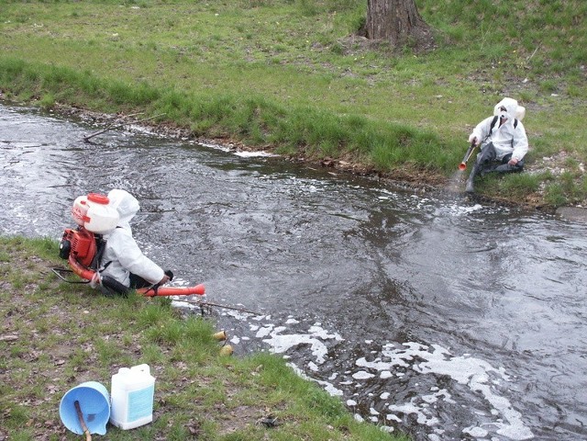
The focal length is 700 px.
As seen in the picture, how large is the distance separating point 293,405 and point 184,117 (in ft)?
38.0

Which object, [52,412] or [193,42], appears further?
[193,42]

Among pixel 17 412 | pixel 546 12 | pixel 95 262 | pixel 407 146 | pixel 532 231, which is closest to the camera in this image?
pixel 17 412

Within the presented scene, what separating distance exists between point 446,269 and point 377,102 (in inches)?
292

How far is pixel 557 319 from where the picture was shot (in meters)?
8.63

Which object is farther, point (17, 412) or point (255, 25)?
point (255, 25)

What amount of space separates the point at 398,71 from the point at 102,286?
12821mm

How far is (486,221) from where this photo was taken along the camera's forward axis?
11.9 metres

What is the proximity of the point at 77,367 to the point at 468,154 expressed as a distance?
8763mm

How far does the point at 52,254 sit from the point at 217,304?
241 cm

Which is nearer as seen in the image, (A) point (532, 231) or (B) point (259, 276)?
(B) point (259, 276)

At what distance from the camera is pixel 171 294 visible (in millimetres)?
8188

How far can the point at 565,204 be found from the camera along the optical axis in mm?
12500

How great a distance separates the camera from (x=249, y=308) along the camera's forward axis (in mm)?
8633

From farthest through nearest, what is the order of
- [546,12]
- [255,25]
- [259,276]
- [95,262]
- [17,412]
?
1. [255,25]
2. [546,12]
3. [259,276]
4. [95,262]
5. [17,412]

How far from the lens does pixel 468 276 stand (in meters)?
9.77

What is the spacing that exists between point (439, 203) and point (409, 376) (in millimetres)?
5901

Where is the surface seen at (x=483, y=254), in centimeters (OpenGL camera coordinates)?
(286, -52, -1052)

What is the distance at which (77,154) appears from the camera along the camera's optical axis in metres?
14.6

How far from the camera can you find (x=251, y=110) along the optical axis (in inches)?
635

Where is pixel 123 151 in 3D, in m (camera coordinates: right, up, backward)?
(-3.67, 1.49, -15.08)

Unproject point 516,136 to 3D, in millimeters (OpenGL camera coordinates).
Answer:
(4196, 1577, -13141)

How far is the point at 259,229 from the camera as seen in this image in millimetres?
11148
